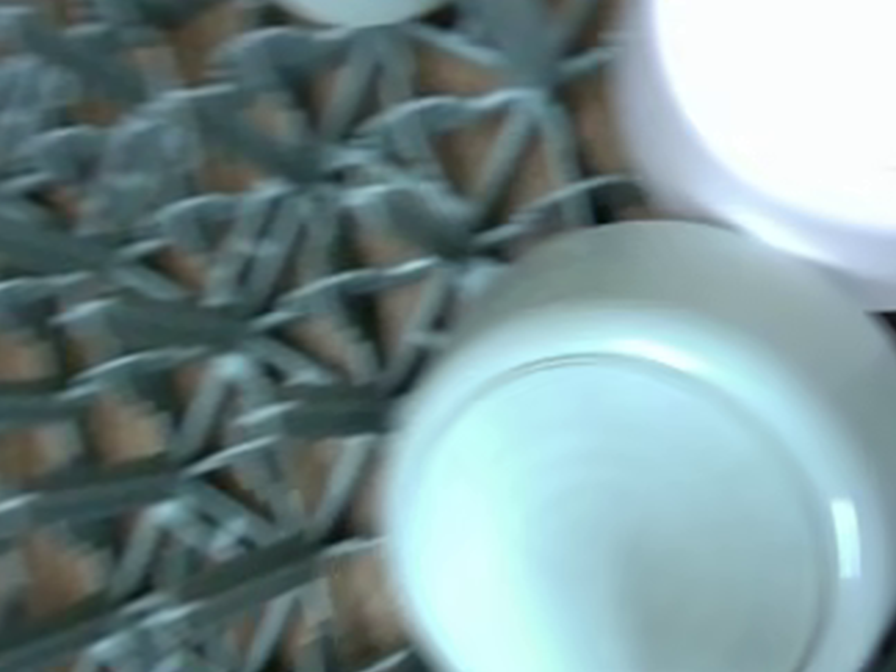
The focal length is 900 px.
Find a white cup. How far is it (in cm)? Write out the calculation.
Position in the image: (662, 488)
Opposite edges: (424, 385), (895, 606)
Size in the image = sqrt((895 - 424)**2 + (606 - 385)**2) = 520 px
Physical size ~ 9.7 cm
Distance = focal length * physical size / size in the image = 900 * 9.7 / 520 = 16.8 cm
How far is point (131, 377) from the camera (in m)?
0.291
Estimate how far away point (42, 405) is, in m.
0.296
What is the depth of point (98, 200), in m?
0.299
